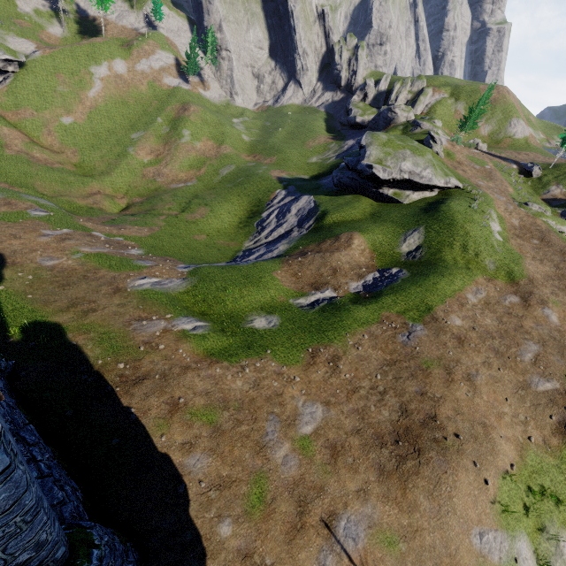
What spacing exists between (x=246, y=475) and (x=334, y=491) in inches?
163

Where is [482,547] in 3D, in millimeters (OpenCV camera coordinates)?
(8891, 11809, 12617)

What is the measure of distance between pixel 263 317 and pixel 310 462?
10.8 meters

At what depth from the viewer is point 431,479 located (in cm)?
1351

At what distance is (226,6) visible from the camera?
222ft

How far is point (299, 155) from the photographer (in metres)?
58.6

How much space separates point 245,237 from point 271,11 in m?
71.0

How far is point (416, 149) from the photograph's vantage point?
35156mm

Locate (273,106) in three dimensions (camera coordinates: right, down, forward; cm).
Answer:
(-241, -4582, 7350)

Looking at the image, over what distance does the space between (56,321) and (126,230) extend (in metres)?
19.5

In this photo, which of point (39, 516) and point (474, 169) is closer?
point (39, 516)

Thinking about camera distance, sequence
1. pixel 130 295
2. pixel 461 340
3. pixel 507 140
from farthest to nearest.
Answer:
pixel 507 140 > pixel 130 295 > pixel 461 340

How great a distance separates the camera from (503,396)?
56.9ft

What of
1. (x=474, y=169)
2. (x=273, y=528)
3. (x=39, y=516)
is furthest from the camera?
(x=474, y=169)

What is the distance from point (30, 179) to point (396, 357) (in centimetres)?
5208

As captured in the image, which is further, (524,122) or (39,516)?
(524,122)

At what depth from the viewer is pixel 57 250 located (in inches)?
966

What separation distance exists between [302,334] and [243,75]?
77.8 metres

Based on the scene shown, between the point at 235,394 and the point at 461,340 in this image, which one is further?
the point at 461,340

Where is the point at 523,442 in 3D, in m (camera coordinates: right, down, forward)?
(13.43, 8.89, 15.77)

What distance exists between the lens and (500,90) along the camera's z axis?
59.8m

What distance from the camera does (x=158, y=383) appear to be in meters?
15.0

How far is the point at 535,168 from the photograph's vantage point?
1752 inches
